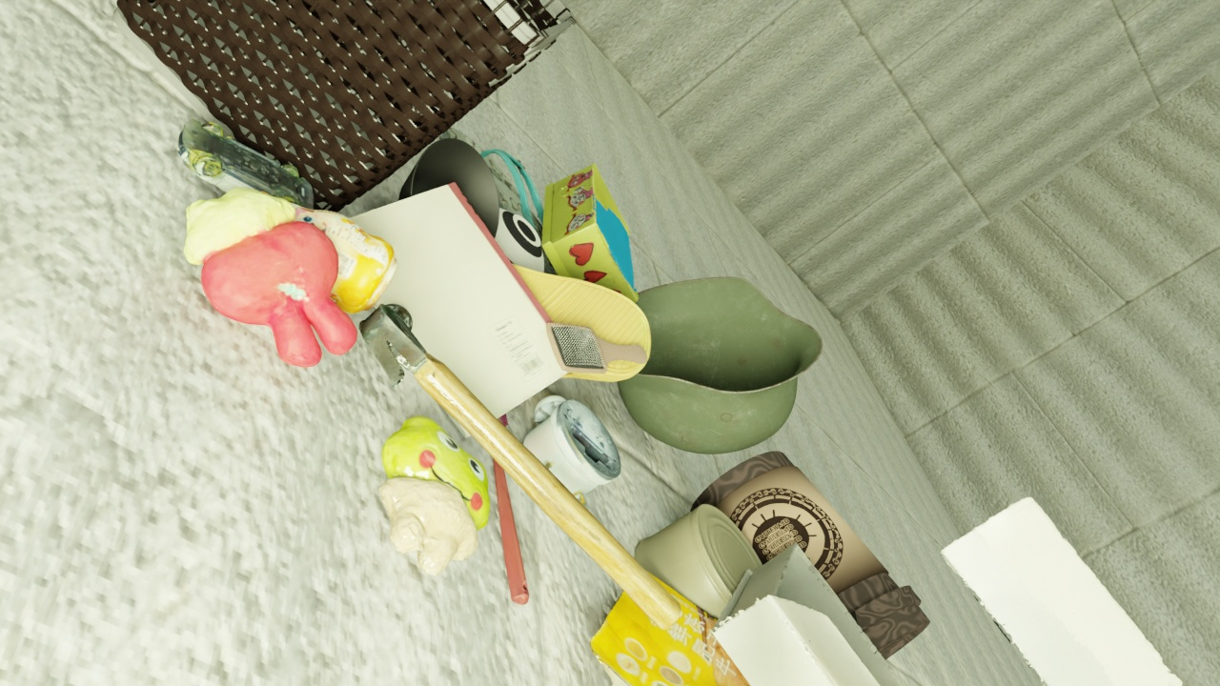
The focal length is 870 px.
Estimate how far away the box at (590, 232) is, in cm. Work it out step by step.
Opposite edges: (576, 172), (636, 301)
Physical size: about 18.0 cm
Size in pixels = sqrt((636 - 576)^2 + (301 - 172)^2) = 142 px
Distance = focal length * physical size / size in pixels = 870 * 18.0 / 142 = 110.3 cm
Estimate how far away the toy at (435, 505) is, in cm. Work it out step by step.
Opposite edges: (429, 418), (429, 575)
Physical size: about 10.6 cm
Size in pixels = 575 - 418 = 157 px
Distance = focal length * physical size / size in pixels = 870 * 10.6 / 157 = 58.7 cm
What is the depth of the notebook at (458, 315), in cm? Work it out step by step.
Opposite edges: (390, 204), (529, 399)
Physical size: about 20.8 cm
Size in pixels = sqrt((529 - 390)^2 + (399 - 204)^2) = 239 px
Distance = focal length * physical size / size in pixels = 870 * 20.8 / 239 = 75.7 cm
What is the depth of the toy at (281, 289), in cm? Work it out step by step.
Opposite edges: (229, 192), (317, 364)
Physical size: about 12.8 cm
Size in pixels = sqrt((317 - 229)^2 + (364 - 192)^2) = 193 px
Distance = focal length * physical size / size in pixels = 870 * 12.8 / 193 = 57.7 cm
